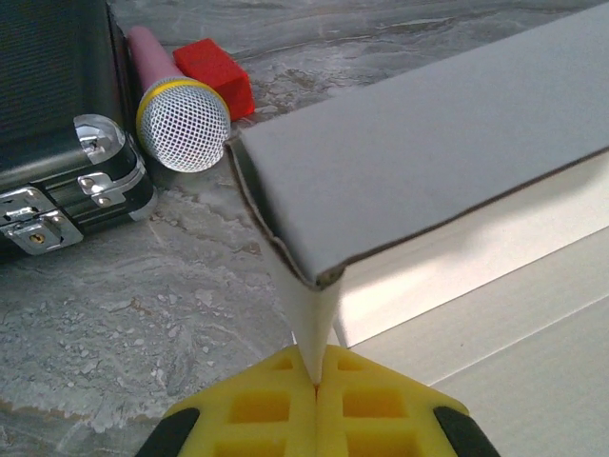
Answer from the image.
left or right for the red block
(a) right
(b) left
b
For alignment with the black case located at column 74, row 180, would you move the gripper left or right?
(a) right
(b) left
b
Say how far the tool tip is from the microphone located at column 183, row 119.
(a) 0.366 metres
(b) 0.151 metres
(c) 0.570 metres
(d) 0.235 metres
b
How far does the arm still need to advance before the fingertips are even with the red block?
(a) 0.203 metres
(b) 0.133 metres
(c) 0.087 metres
a
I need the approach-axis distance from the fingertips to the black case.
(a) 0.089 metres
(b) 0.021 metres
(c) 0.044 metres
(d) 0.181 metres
a
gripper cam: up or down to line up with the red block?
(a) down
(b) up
b
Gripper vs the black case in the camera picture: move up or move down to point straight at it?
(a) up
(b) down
a
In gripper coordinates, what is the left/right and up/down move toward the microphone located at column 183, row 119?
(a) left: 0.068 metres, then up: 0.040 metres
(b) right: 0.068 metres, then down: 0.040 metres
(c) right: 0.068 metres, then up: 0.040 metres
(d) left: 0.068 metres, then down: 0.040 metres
a
